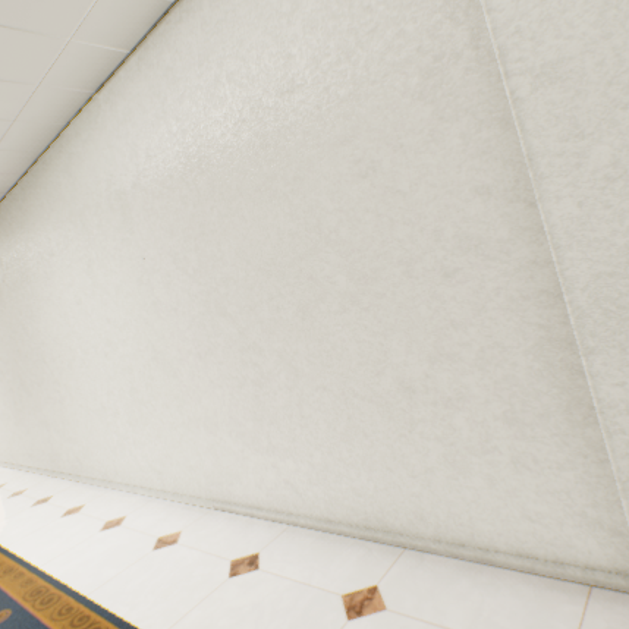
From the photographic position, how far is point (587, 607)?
5.74 feet

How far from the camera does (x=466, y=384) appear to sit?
1.96 m

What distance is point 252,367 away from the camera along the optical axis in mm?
2716

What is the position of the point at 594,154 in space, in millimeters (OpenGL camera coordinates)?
(672, 391, -1192)

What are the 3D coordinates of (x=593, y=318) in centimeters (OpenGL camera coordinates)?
(71, -1, -128)

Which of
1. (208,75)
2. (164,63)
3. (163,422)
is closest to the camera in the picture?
(208,75)

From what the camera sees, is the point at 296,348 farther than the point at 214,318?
No

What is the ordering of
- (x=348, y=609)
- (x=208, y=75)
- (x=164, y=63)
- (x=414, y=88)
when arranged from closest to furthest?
(x=414, y=88)
(x=348, y=609)
(x=208, y=75)
(x=164, y=63)

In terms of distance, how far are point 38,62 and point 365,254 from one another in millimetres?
2240

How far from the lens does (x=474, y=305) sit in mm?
1866

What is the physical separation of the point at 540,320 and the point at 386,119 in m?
0.96

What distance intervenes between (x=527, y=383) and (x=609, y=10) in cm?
119

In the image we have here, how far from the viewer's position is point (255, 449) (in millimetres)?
2866

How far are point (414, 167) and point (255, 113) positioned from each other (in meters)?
0.90

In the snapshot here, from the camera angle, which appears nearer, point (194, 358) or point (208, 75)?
point (208, 75)

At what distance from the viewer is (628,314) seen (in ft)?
4.05

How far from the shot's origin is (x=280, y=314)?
98.0 inches

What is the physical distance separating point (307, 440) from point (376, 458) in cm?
42

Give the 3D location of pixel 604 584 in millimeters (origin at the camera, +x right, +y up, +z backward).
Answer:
(1018, -952, -1818)

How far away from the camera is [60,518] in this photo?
3.82 m

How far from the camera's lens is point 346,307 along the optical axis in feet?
7.29

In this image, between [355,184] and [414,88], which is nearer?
[414,88]

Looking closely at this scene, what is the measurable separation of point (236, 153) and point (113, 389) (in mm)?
2429
